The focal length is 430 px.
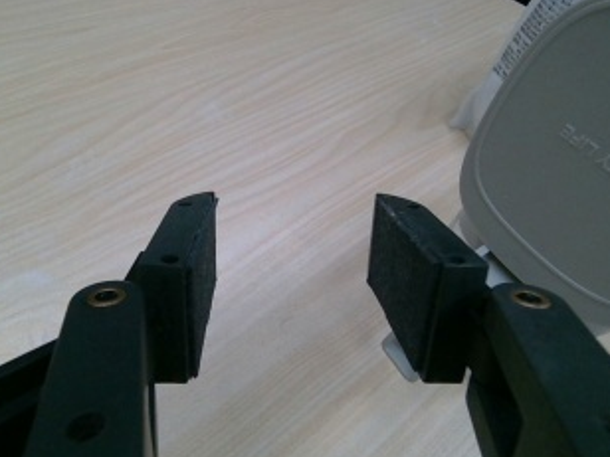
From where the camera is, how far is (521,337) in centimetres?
6.8

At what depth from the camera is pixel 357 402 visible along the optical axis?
208 millimetres

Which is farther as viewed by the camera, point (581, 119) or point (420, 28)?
point (420, 28)

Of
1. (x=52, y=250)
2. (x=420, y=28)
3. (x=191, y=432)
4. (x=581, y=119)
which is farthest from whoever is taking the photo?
(x=420, y=28)

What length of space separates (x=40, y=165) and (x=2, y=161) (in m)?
0.023

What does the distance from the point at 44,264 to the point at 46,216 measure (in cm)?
3.2

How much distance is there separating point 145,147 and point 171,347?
22.8cm

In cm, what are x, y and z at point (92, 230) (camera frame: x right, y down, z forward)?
(-12.2, 0.1, 23.5)

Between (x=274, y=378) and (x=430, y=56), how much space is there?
0.345 metres

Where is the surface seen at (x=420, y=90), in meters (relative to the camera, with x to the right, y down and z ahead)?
(0.099, -0.120, 0.383)

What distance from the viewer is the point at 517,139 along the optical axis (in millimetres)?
130

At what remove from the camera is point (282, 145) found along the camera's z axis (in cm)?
30.7

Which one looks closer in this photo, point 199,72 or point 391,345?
point 391,345

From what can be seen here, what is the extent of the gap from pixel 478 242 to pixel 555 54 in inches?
3.06

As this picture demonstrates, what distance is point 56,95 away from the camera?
0.295 m

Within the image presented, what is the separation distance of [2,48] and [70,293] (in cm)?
23.4

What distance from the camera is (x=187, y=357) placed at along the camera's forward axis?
8.3 cm

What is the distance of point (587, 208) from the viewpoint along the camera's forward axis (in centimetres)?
12.3

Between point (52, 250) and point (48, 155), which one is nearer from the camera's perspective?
point (52, 250)

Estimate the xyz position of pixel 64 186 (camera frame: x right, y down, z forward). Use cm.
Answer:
(-14.7, -2.5, 24.9)

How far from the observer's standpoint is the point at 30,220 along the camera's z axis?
0.758 ft

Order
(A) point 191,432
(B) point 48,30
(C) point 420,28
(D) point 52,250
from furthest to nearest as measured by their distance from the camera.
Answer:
(C) point 420,28 → (B) point 48,30 → (D) point 52,250 → (A) point 191,432

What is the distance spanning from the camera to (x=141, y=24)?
368 mm
